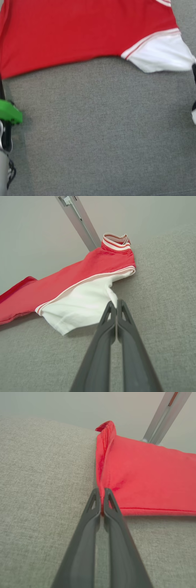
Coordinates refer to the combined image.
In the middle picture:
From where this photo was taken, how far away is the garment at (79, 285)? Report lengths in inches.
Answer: About 7.9in
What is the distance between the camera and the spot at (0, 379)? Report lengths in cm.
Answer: About 19.4cm
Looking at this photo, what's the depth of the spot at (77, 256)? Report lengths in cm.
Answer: About 67.5cm
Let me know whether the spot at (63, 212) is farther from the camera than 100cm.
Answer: Nope
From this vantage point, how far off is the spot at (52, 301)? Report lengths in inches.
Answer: About 8.1in
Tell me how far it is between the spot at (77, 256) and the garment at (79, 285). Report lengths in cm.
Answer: About 51.1cm
